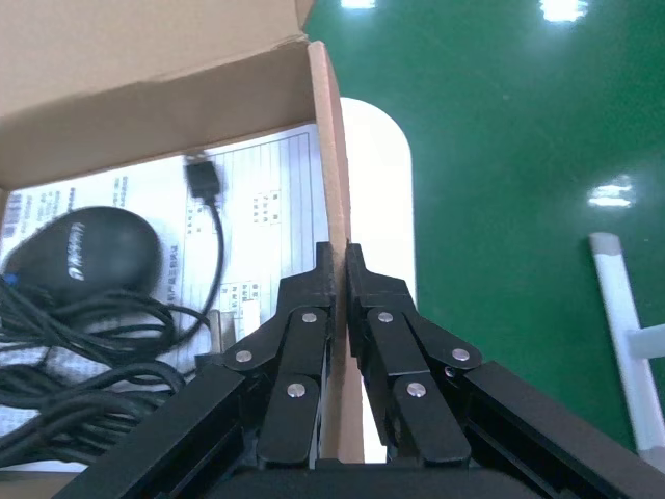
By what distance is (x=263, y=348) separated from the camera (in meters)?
0.10

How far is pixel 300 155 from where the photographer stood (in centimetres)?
23.0

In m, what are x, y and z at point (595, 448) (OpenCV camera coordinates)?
(0.043, 0.033, 0.076)

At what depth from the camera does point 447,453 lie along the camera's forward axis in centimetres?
7.3

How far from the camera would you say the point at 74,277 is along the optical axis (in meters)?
0.21

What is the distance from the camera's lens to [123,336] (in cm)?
22.4

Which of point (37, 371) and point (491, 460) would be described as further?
point (37, 371)

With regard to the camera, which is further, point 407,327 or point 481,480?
point 407,327

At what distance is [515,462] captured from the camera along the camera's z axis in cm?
8.6

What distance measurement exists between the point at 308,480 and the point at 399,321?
0.174 ft

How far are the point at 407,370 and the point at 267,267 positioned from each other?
5.27 inches

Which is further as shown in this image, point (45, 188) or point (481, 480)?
point (45, 188)

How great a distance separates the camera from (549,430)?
0.08m

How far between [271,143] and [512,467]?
19.0cm

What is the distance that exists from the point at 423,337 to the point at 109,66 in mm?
192

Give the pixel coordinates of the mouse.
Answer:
(80, 256)

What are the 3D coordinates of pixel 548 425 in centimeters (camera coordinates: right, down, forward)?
(3.8, 3.1, 8.0)

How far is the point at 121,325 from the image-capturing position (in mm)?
226
